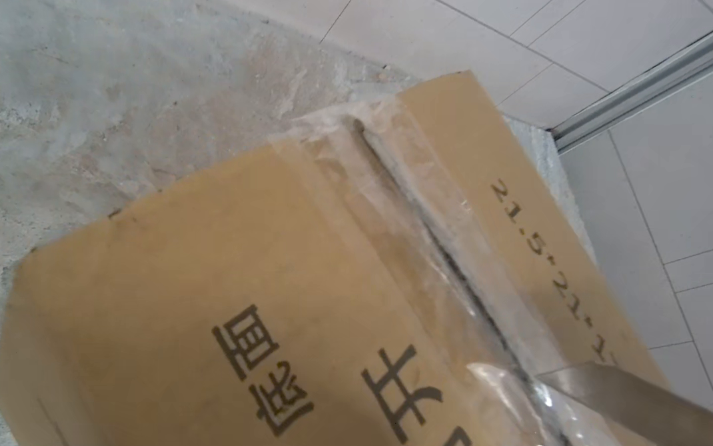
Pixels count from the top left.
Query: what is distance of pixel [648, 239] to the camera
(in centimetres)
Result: 73.9 cm.
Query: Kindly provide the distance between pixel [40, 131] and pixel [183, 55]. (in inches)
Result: 5.6 in.
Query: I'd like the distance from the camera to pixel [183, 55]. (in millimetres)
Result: 364 mm.
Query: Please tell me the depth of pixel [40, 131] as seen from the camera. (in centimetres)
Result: 25.7 cm.
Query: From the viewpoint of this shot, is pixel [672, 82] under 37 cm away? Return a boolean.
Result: False
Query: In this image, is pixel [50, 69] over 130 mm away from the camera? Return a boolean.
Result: True
